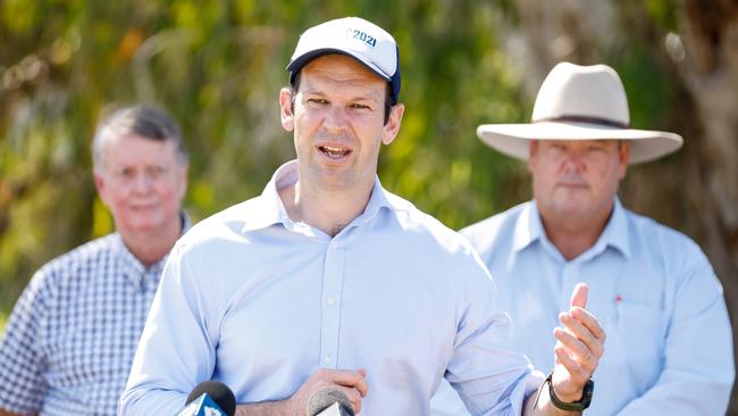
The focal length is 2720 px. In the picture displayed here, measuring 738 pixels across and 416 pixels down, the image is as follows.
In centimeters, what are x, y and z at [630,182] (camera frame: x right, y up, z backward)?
(141, 14, -1461)

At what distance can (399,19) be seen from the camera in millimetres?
15078

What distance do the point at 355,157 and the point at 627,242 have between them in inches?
121

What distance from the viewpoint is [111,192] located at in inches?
374

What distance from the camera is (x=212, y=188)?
56.1 ft

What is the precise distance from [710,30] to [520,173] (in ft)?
10.3

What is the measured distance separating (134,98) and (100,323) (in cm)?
877

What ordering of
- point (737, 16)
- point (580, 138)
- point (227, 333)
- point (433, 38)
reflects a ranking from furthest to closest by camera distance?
1. point (433, 38)
2. point (737, 16)
3. point (580, 138)
4. point (227, 333)

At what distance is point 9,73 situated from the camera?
19125mm

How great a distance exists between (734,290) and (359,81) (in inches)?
315

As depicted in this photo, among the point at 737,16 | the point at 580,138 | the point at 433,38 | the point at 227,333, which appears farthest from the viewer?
the point at 433,38

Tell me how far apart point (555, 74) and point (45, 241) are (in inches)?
399

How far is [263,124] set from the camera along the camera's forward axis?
17078mm

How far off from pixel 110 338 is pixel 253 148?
7.97 m

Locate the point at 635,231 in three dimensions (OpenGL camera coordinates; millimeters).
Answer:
(908, -79, -9266)

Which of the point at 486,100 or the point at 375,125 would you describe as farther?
the point at 486,100

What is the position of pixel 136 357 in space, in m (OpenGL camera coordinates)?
(-0.52, -0.33, -6.06)

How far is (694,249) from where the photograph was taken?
29.4 feet

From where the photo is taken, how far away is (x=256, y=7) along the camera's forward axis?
1636cm

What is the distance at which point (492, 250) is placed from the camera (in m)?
9.22

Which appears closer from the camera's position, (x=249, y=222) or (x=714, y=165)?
(x=249, y=222)

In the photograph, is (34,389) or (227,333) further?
(34,389)

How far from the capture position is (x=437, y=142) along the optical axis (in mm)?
16578
